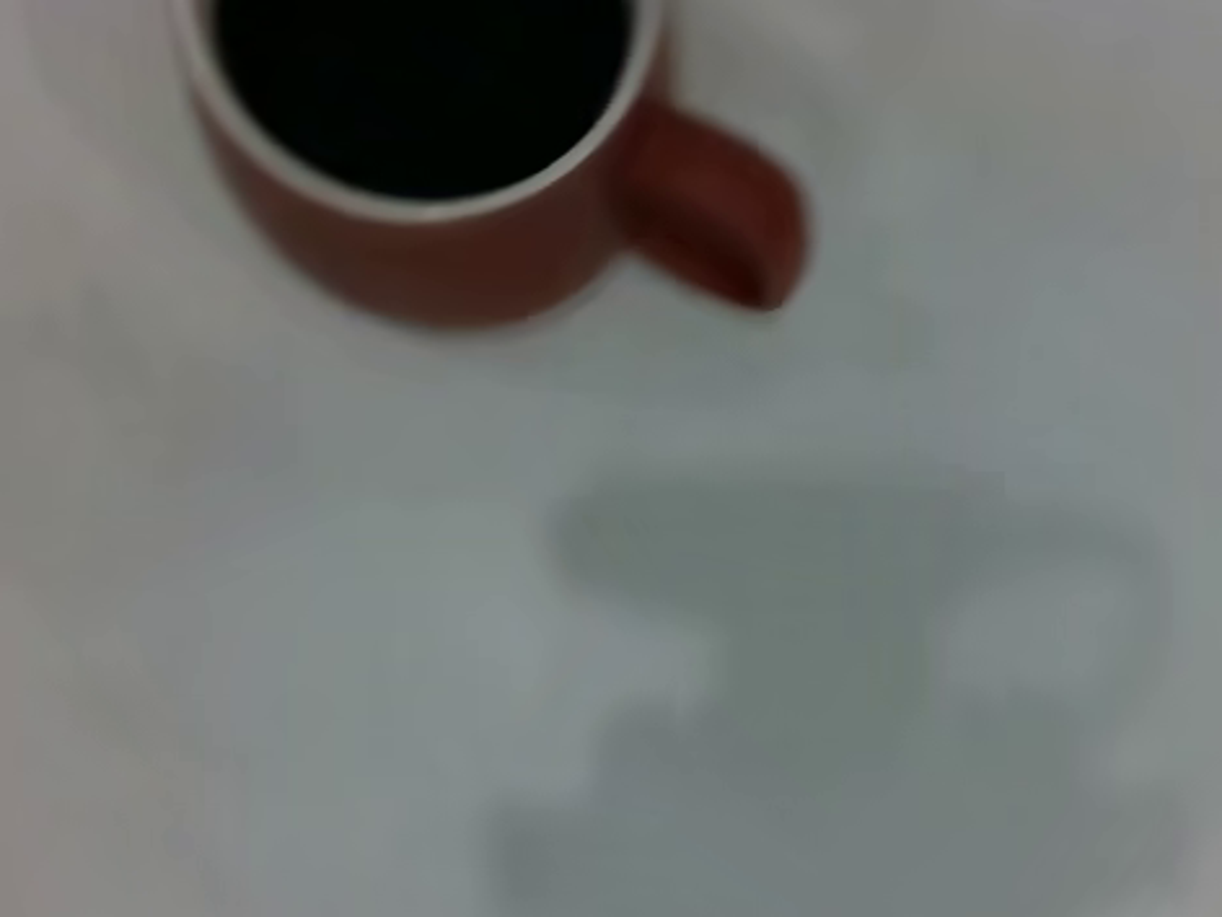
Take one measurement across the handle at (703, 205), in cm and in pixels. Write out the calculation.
Actual span: about 4.2 cm
Edges: (621, 164), (807, 257)
Span in pixels = sqrt((807 - 621)^2 + (257 - 164)^2) = 208 px
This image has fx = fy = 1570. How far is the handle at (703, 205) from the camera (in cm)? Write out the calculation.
Distance from the camera = focal length * actual span / span in pixels = 1570 * 4.2 / 208 = 31.7 cm
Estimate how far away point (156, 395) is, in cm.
34.7
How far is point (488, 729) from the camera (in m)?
0.354
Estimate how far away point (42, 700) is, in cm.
34.4
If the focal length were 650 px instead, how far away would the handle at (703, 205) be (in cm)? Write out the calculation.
Distance from the camera = focal length * actual span / span in pixels = 650 * 4.2 / 208 = 13.1 cm
